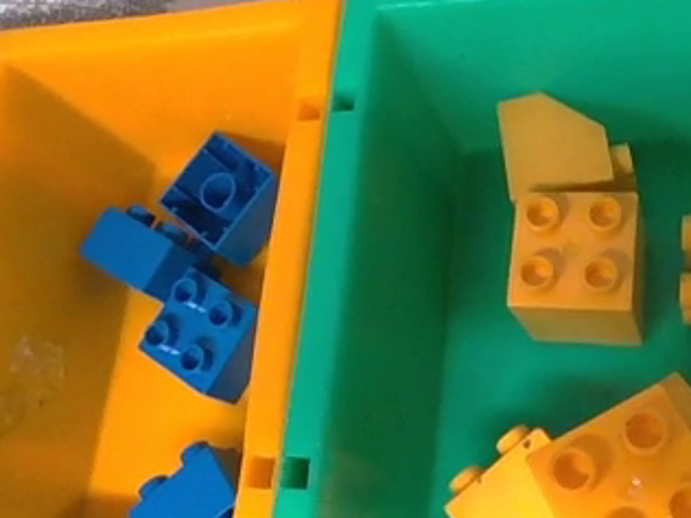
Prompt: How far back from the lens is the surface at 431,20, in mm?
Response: 213

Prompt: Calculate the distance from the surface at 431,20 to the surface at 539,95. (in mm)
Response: 41

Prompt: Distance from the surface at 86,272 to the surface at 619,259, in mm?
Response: 177

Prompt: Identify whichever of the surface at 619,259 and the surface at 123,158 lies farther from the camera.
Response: surface at 123,158

